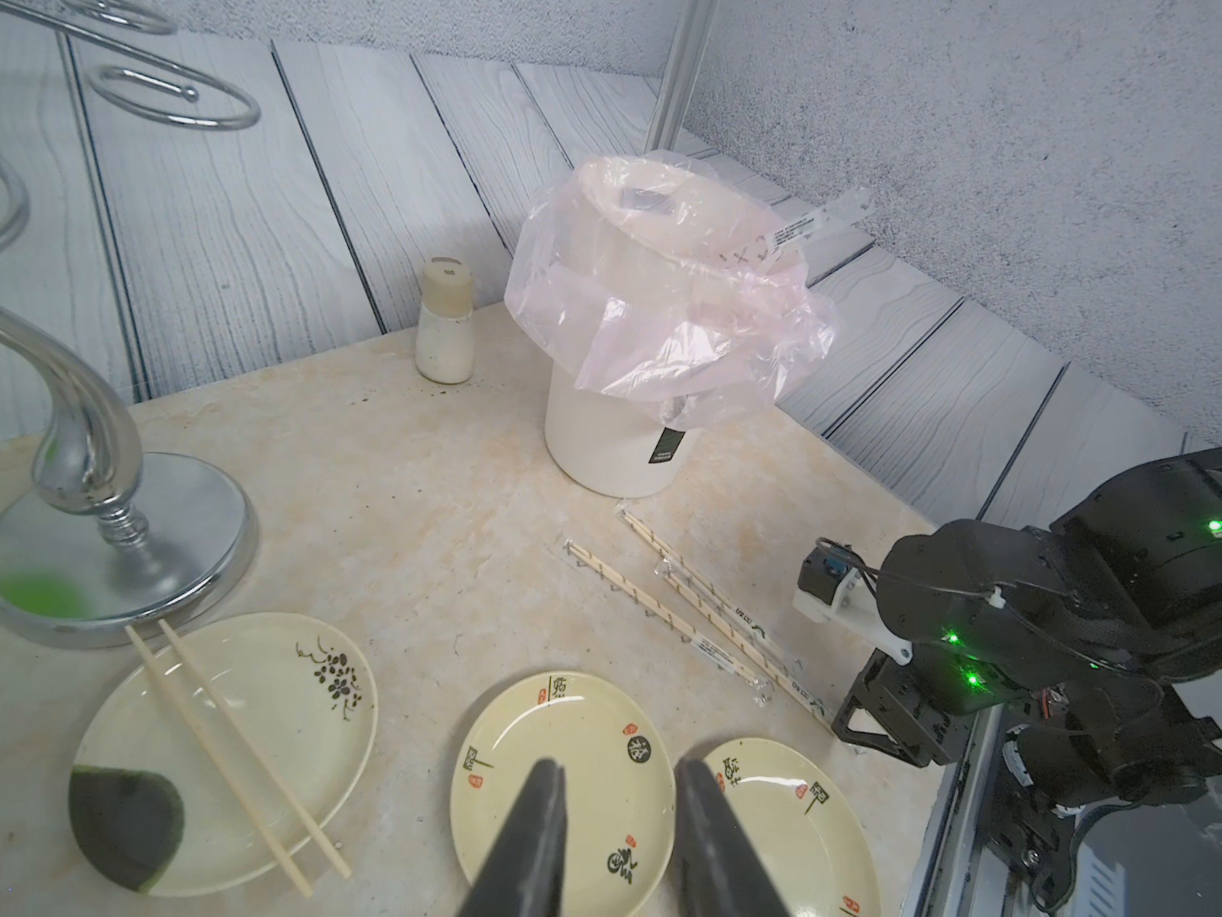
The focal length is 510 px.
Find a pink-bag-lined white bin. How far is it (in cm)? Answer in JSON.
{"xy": [609, 444], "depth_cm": 47.6}
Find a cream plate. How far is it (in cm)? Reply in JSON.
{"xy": [331, 755], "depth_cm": 32.3}
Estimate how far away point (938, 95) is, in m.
0.552
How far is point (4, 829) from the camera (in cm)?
26.7
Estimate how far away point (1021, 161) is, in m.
0.529
